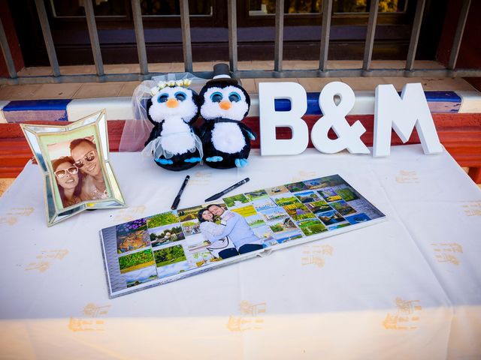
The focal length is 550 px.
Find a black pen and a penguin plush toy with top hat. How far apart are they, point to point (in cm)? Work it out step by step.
Black pen: pixel (227, 190), depth ~ 135.1 cm
Penguin plush toy with top hat: pixel (225, 121), depth ~ 145.1 cm
Difference across the image ~ 18.2 cm
Depth difference = 145.1 - 135.1 = 10.0 cm
Total distance = sqrt(difference across the image**2 + depth difference**2) = sqrt(18.2**2 + 10.0**2) = 20.8 cm
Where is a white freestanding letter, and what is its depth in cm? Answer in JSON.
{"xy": [282, 118], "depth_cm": 151.7}
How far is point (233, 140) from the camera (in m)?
1.430
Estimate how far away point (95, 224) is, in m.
1.251
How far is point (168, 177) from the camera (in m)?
1.428
